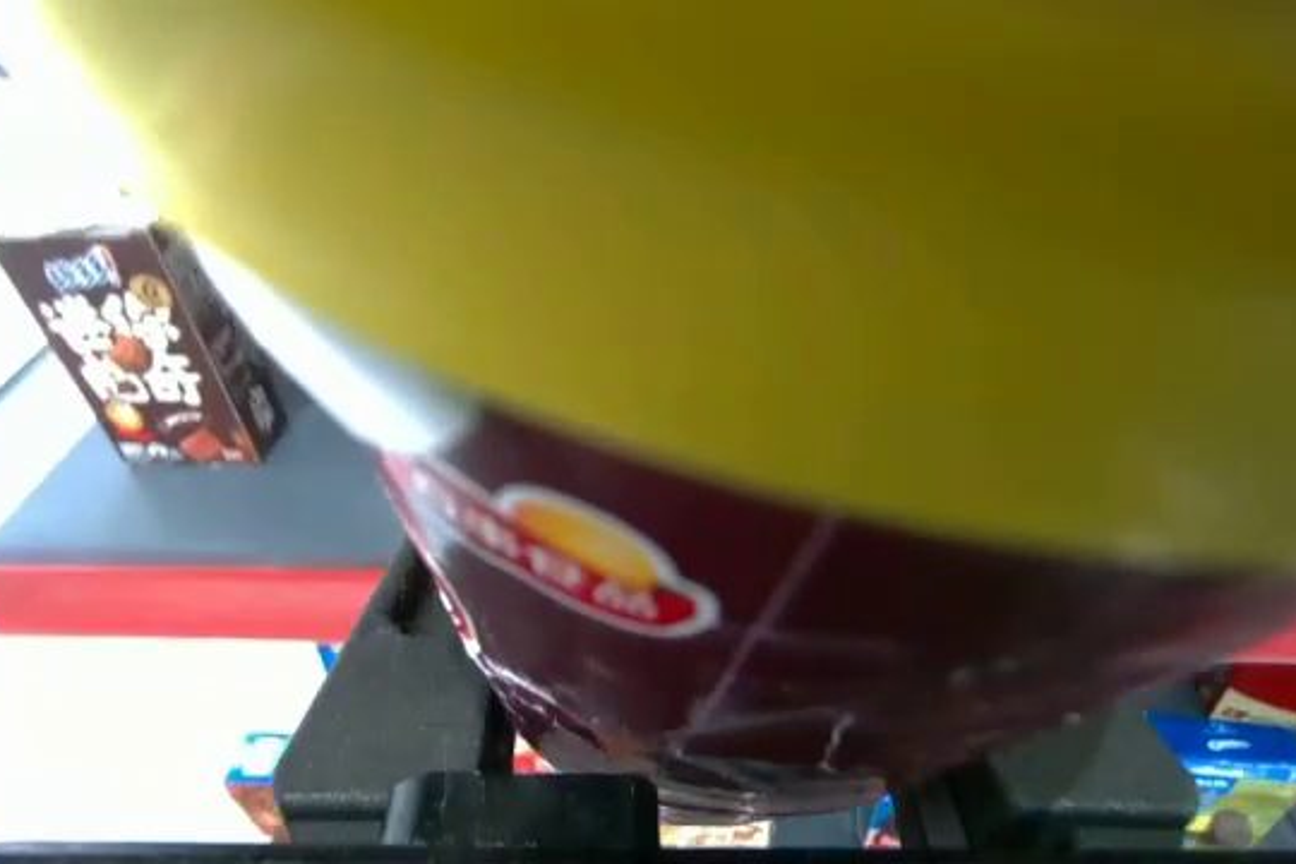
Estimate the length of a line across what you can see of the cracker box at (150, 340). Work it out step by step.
Actual size ≈ 14.4 cm
Endpoints: (79, 230), (228, 462)
Apparent size = √((228 - 79)² + (462 - 230)²) = 276 px
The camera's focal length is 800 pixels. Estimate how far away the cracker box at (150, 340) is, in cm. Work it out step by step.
Depth = focal length × actual size / apparent size = 800 × 14.4 / 276 = 41.7 cm
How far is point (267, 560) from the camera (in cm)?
40.0
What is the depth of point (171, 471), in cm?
45.7
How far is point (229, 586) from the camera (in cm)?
40.0
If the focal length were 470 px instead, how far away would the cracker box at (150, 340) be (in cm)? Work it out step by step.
Depth = focal length × actual size / apparent size = 470 × 14.4 / 276 = 24.5 cm
